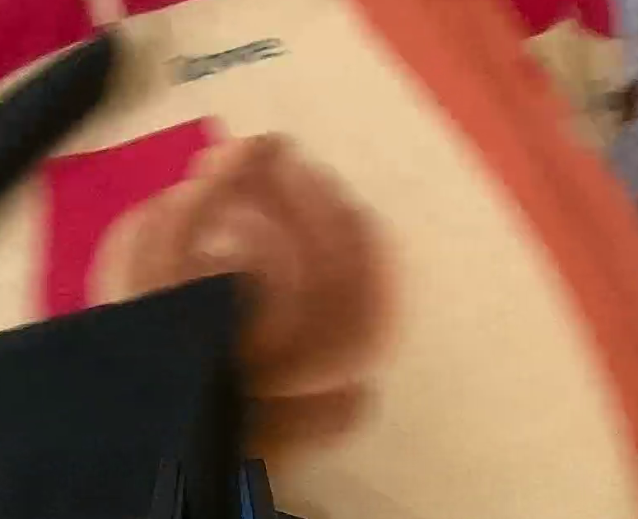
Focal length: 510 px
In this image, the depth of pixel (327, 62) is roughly 243 mm.
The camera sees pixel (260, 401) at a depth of 149 mm.
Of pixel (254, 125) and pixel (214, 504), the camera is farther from pixel (254, 125).
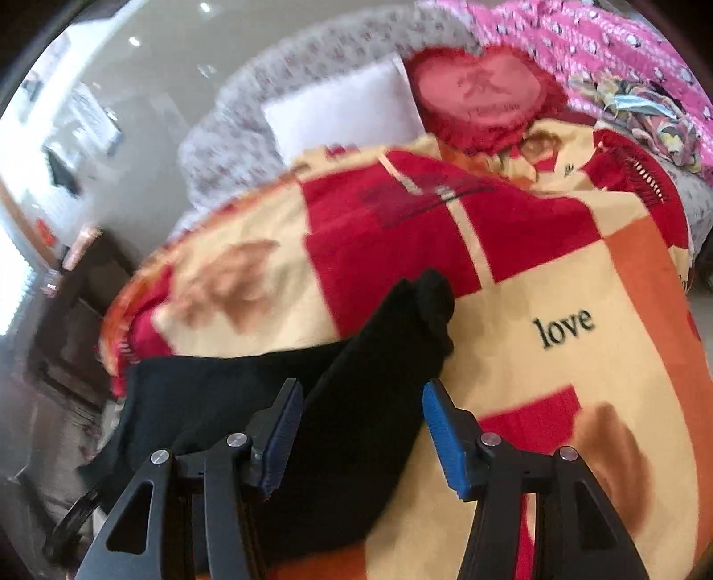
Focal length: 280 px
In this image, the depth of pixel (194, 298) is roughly 298 mm.
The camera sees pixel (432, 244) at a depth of 212 mm.
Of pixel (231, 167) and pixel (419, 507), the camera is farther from pixel (231, 167).
